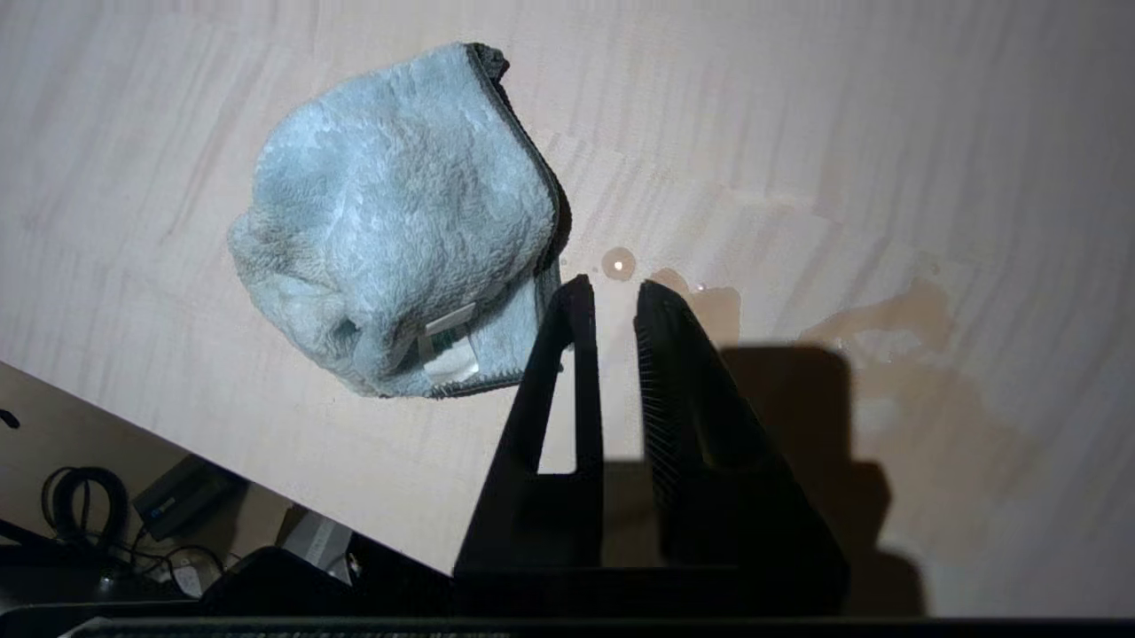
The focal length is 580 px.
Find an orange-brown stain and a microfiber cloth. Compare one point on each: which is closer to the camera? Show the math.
Orange-brown stain: at (959, 459), depth ≈ 22.8 cm
Microfiber cloth: at (392, 233), depth ≈ 19.8 cm
Depths: 19.8 < 22.8
Closer to the camera: microfiber cloth
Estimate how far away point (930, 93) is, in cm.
23.2
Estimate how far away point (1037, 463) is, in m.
0.223
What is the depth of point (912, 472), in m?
0.231
